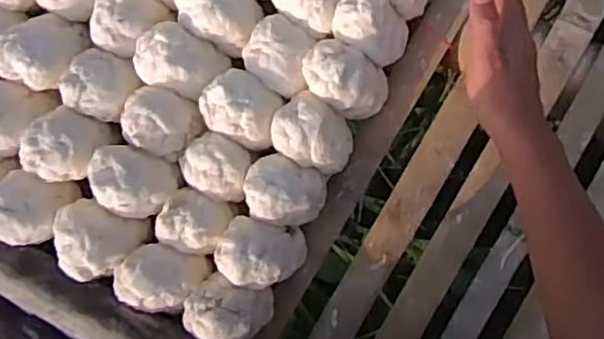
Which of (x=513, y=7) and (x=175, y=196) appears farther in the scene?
(x=175, y=196)

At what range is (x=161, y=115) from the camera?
61.7cm

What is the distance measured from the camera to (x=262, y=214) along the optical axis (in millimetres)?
611

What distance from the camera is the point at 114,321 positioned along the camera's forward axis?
23.83 inches

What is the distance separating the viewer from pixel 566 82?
26.71 inches

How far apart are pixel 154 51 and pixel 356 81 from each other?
0.20 m

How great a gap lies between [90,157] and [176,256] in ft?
0.43

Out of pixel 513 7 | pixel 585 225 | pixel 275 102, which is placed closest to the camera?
pixel 585 225

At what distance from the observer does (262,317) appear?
0.63m

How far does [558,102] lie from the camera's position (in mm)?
677

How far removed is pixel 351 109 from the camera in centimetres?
63.5

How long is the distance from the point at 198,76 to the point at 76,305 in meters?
0.25

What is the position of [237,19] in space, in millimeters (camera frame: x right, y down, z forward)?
(-64, -149, 635)

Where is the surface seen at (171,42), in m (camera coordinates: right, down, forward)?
(-0.128, -0.124, 0.619)

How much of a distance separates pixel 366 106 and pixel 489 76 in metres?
0.14

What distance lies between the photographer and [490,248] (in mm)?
661

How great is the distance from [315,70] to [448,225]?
0.22m

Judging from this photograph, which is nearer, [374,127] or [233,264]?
[233,264]

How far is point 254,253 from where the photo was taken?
60.3cm

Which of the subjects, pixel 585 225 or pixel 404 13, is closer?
pixel 585 225

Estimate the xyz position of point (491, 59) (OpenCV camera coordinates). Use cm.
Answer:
(15.8, -9.2, 53.3)

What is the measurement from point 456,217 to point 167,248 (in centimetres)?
30.1

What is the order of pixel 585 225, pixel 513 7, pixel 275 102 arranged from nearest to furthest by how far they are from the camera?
pixel 585 225, pixel 513 7, pixel 275 102
